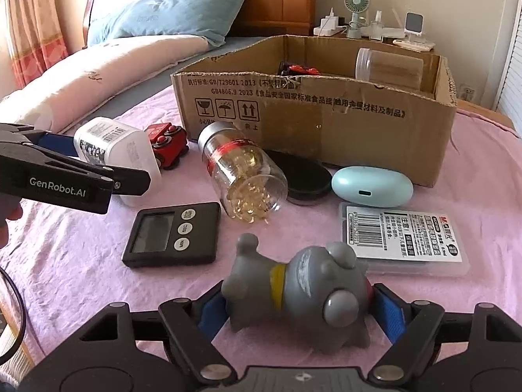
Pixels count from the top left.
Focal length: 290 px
<question>Which horizontal direction must the red toy itself travel to be centred in the picture?</question>
<answer>right</answer>
<question>The black timer: which way does the flat labelled pack have to move to get there, right or left?</question>
<answer>left</answer>
<question>Horizontal direction for moving the black timer to the light blue case at x=372, y=186? (left/right)</question>
<answer>right</answer>
<question>Horizontally in the photo, is the path from the flat labelled pack to the black disc to the right or to the left?</question>
<answer>left</answer>
<question>Take the red toy as the reference point: in the frame, is the flat labelled pack up or down from it?</question>
<answer>down</answer>
<question>The red toy won't move. To reach it, does the black timer go up or down in the image?</question>
<answer>up</answer>
